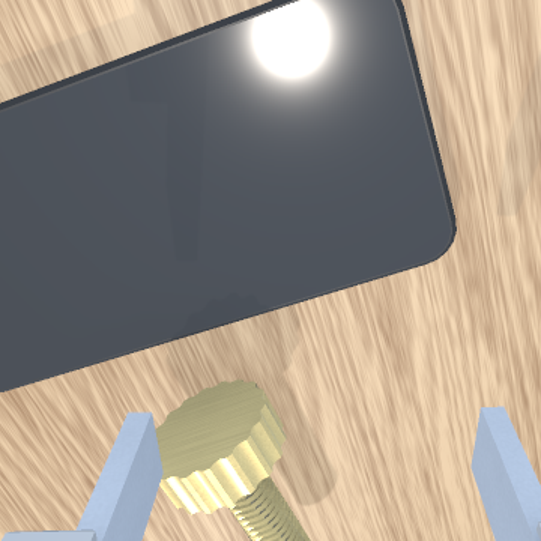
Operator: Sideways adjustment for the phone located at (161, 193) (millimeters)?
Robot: 39 millimeters to the left or so.
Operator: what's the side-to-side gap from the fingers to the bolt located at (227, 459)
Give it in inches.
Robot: Approximately 0.9 inches to the left.
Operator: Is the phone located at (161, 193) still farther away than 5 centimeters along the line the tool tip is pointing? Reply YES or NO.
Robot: NO
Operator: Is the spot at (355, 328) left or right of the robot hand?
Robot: Easy: right.
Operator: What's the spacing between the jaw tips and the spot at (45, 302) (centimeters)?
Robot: It measures 8.5 centimeters.
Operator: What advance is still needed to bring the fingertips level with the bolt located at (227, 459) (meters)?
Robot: About 0.005 meters along the axis.
